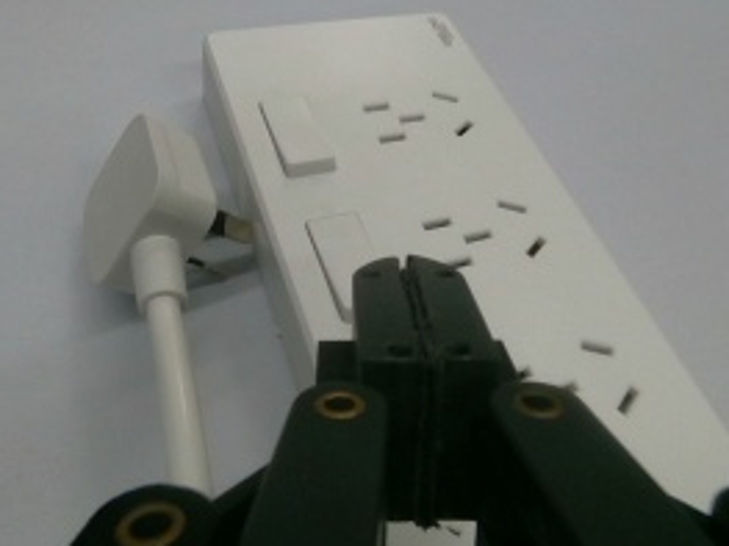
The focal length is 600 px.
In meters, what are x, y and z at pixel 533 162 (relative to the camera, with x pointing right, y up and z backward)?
(0.049, 0.032, -0.176)

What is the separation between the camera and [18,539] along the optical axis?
12.3 centimetres

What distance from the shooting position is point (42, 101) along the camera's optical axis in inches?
7.44

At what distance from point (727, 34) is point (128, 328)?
0.290 m

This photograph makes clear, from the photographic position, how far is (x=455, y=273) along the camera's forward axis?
0.098 metres

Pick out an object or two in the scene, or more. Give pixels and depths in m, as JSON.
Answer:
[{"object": "loose plug", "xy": [148, 198], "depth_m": 0.130}, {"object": "white power strip", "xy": [475, 248], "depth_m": 0.155}]

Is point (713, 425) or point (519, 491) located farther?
point (713, 425)

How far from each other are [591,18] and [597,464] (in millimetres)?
258

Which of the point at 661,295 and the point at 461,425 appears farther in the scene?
the point at 661,295

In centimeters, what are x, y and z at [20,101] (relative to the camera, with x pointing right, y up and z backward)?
(-11.0, 5.5, -18.7)

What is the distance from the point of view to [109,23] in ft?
0.703

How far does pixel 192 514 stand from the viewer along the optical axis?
2.27 inches

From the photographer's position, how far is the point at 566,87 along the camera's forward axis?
0.239 metres

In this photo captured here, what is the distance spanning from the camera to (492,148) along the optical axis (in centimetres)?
17.7

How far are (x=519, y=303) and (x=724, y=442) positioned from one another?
54 mm

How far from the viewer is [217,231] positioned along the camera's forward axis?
0.499ft

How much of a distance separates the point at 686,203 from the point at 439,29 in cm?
10.5
